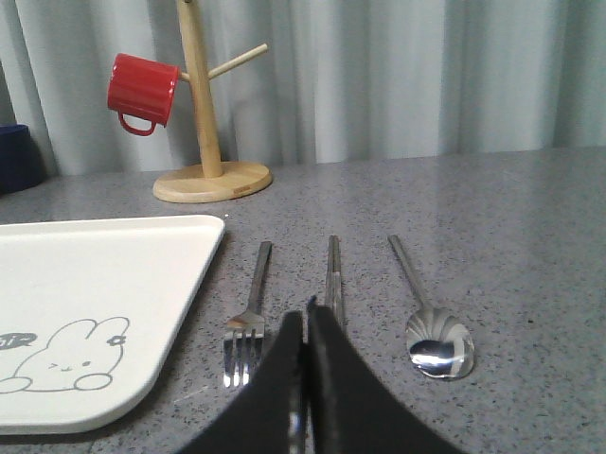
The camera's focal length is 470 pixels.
Suppose the fork at (244, 328) is rotated so it points at the spoon at (438, 340). Does it then point right or left in the camera's view?
=> Right.
If you had to point to where the spoon at (438, 340) is, would you point right or left of centre?
=> Right.
